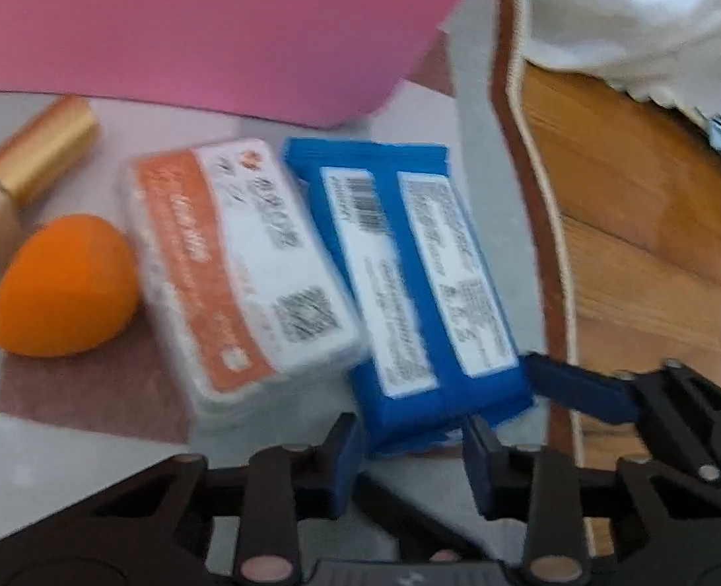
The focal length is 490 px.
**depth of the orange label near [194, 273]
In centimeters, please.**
13.7cm.

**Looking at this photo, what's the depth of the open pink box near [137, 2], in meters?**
0.139m.

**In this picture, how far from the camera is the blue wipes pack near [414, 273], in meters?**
0.189m.

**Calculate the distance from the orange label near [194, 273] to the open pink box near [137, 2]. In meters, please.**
0.102m.

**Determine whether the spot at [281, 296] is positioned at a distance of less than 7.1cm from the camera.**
Nope.

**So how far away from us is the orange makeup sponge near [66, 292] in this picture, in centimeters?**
12.0cm.

